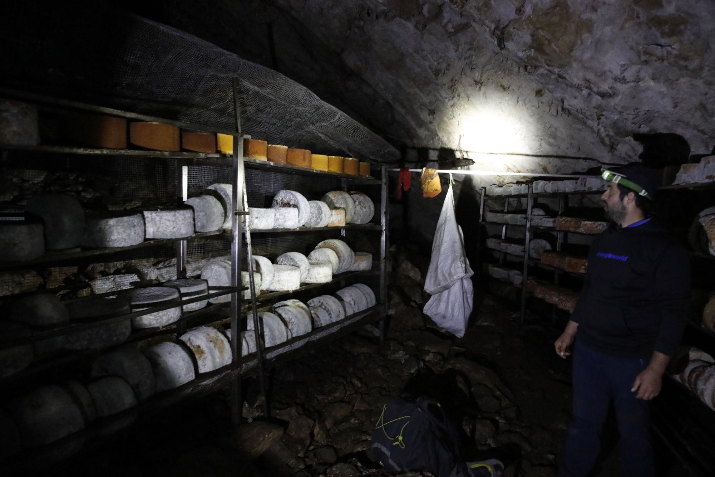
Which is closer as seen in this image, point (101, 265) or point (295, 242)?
point (101, 265)

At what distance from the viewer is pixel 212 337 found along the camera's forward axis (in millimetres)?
3012

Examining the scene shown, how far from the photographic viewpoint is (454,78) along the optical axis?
3.96m

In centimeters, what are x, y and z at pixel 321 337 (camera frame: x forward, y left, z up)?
(393, 37, -105)

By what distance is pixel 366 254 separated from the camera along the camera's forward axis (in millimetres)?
4742

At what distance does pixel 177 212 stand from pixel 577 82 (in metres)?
3.29

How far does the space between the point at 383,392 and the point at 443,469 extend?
123 centimetres

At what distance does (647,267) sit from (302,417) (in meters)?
2.69

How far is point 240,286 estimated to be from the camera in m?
3.00

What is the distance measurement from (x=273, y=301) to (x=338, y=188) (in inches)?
71.2

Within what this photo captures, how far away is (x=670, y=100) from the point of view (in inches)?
109

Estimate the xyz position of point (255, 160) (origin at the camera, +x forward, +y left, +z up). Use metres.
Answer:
(3.14, 0.86, 0.66)

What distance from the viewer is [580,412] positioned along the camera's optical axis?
7.50 ft

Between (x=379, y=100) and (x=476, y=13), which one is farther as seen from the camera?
(x=379, y=100)

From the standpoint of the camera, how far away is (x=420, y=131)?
17.8 feet

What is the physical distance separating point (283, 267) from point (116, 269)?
1431 millimetres

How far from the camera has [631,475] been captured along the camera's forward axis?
2.08 meters

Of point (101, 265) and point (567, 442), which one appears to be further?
point (101, 265)

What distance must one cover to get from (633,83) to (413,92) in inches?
93.8

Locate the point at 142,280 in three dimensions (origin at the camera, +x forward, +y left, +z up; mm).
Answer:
(3199, 1841, -358)

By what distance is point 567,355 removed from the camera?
2.51 metres

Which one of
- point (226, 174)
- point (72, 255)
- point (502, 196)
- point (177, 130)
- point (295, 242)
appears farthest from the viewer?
point (502, 196)

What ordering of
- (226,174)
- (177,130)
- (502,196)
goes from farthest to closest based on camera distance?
(502,196)
(226,174)
(177,130)
